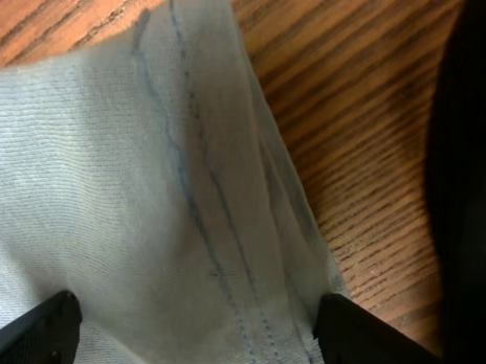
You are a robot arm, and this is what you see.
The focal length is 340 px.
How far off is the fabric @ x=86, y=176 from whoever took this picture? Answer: roughly 85 millimetres
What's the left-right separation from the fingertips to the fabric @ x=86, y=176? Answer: 28 millimetres to the left
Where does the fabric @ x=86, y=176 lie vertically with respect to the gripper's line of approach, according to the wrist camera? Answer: 38 millimetres up
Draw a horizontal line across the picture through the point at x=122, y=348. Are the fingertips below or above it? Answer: above
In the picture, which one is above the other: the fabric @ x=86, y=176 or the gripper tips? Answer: the fabric @ x=86, y=176
